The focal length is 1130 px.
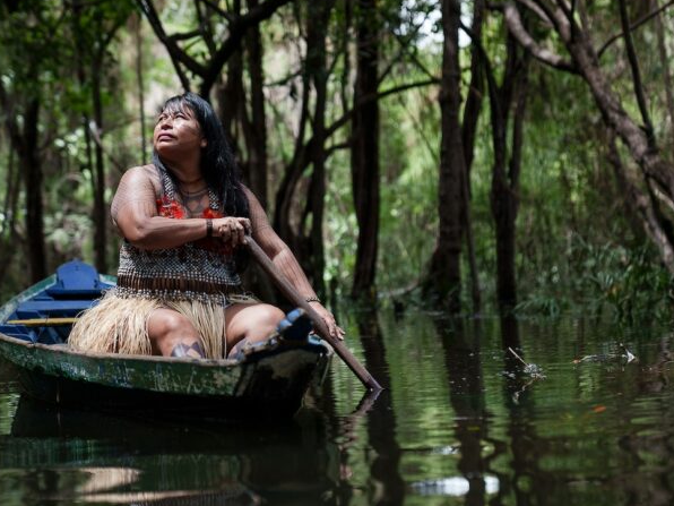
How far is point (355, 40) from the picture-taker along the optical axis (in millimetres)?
12273

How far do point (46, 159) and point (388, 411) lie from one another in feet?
57.3

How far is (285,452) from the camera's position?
3390 millimetres

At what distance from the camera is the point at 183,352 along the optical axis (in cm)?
419

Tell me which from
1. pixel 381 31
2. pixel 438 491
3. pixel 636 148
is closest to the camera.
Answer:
pixel 438 491

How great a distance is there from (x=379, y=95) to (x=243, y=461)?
8562 millimetres

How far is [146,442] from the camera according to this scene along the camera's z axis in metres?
3.76

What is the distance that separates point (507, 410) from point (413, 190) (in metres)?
14.1

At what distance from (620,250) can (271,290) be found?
10.9ft

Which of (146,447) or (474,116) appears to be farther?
(474,116)

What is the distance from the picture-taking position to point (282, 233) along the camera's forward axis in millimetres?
11908

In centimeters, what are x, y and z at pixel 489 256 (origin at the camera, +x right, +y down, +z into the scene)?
(197, 4, 1459)

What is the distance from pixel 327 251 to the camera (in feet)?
67.9

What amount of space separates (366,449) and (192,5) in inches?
556

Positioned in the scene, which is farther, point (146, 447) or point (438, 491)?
point (146, 447)

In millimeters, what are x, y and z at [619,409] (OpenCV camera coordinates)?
(954, 528, 3819)

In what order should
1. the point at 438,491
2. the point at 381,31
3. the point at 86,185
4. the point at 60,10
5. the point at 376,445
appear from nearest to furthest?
the point at 438,491 < the point at 376,445 < the point at 381,31 < the point at 60,10 < the point at 86,185

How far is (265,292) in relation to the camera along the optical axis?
34.5 feet

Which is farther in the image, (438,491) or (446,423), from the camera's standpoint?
(446,423)

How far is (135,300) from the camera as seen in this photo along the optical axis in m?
4.56

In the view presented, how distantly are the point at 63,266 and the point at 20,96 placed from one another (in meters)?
10.3

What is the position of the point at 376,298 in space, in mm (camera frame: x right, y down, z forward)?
(440, 511, 12708)

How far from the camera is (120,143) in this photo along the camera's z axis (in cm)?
1975
